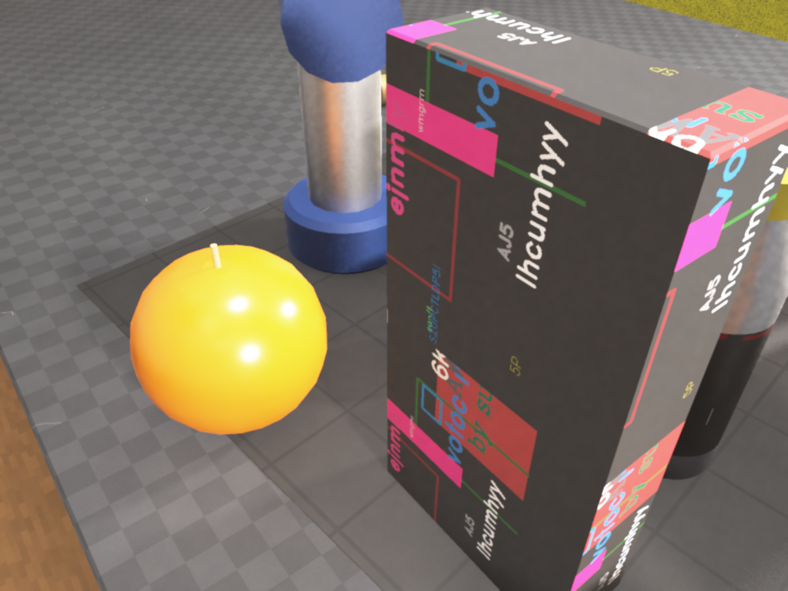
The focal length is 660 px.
> Find the difference in distance from the camera, pixel (280, 265) versus the box at (557, 280). (in cm) Answer in JSON.
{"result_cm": 12.4}
> Depth reading at pixel (596, 378) in cm? Answer in JSON.
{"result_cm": 15.6}
> How far is the box at (557, 280) from pixel (476, 532) in cm? Answer in JSON.
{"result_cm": 12.0}
> Are the camera and pixel (469, 229) separated by more than 30cm? Answer in JSON.
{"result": false}
